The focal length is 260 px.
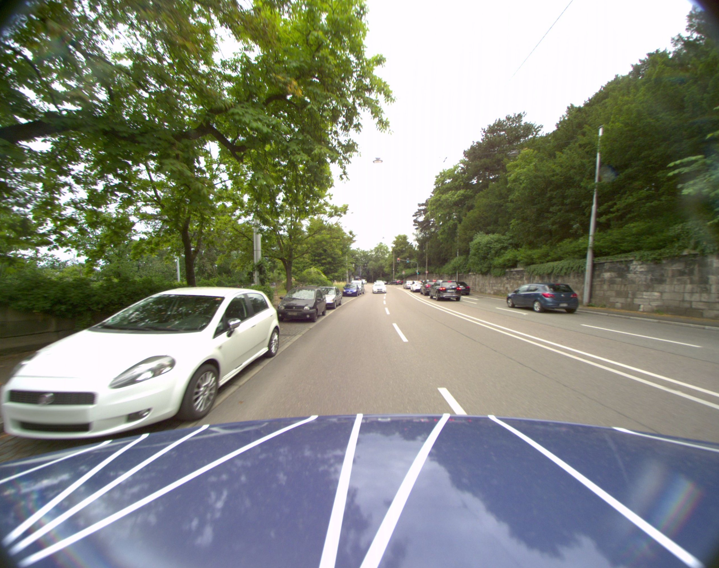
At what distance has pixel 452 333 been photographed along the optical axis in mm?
8143

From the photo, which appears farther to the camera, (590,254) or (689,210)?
(590,254)

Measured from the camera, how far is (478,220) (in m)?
31.9

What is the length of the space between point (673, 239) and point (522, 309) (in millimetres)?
6043

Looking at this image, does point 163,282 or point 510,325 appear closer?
point 510,325

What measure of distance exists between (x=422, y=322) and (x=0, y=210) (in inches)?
485

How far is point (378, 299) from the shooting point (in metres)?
24.2

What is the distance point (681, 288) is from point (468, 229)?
2485cm

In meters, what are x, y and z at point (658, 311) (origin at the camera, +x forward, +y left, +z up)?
(10.48, -12.24, -1.13)

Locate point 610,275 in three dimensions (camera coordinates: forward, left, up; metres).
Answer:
(12.66, -12.41, 0.43)

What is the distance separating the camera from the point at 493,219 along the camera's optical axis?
1104 inches

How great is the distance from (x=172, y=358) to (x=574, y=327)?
1151 cm

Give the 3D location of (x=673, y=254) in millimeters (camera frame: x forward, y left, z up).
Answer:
(9878, -12099, 1142)

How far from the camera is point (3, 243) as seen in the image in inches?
270

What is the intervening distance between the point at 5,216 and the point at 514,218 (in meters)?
30.9

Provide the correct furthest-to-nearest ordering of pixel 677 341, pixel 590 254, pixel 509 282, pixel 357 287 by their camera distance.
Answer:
pixel 357 287
pixel 509 282
pixel 590 254
pixel 677 341

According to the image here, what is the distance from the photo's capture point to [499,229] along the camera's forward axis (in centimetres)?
2732

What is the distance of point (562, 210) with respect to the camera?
15.3 metres

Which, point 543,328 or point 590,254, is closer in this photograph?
point 543,328

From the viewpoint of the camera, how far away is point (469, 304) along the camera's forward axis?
18267 millimetres

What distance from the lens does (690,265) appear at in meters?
9.42

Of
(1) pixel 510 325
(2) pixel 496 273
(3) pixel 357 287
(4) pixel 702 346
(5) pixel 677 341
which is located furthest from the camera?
(3) pixel 357 287

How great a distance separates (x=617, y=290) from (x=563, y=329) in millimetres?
6718
